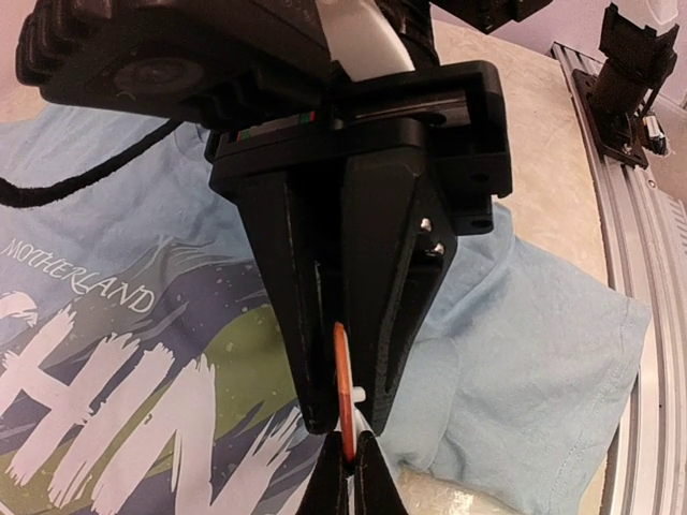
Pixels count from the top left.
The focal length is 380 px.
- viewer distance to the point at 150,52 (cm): 4
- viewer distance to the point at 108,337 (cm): 18
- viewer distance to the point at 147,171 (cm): 25
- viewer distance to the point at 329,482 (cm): 7
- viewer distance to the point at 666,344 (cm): 20
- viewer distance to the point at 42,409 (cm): 15
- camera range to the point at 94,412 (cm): 16
